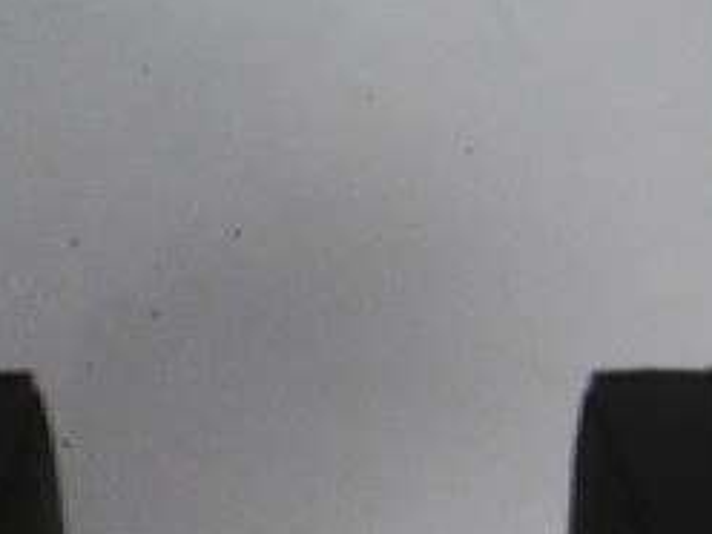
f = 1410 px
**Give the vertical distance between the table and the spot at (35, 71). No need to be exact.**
Approx. 0 centimeters

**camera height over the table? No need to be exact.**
Approx. 27 centimeters

